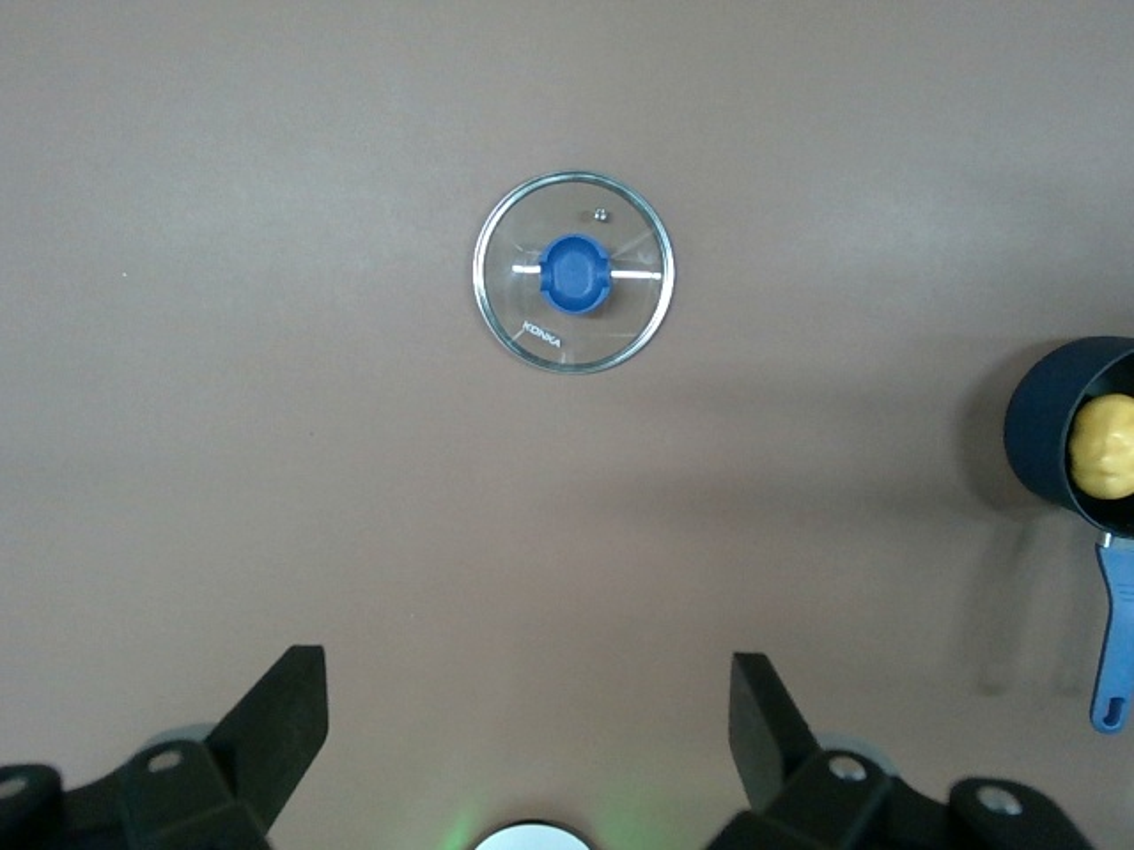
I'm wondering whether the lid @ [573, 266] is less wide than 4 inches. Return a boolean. False
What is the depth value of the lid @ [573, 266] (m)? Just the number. 0.546
